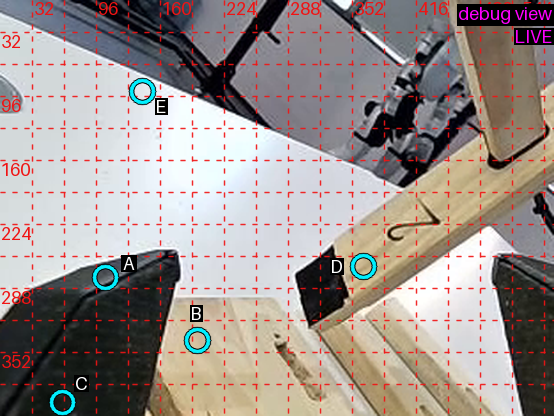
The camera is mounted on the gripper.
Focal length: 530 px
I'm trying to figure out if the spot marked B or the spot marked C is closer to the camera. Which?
The spot marked C.

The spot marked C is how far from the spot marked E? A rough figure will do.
0.50 m.

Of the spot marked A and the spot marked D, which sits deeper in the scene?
The spot marked D.

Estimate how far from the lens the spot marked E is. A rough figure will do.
0.53 m.

